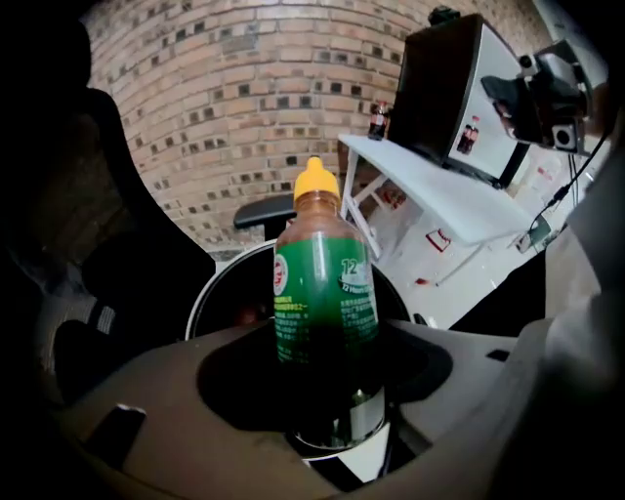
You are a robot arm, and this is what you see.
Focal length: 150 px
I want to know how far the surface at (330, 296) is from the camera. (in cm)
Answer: around 8.7 centimetres
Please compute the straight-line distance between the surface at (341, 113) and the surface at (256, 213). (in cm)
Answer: around 50.2 centimetres
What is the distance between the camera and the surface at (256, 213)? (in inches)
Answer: around 12.3 inches
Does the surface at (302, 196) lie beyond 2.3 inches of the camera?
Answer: yep
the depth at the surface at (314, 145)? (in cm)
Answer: around 53.2 centimetres
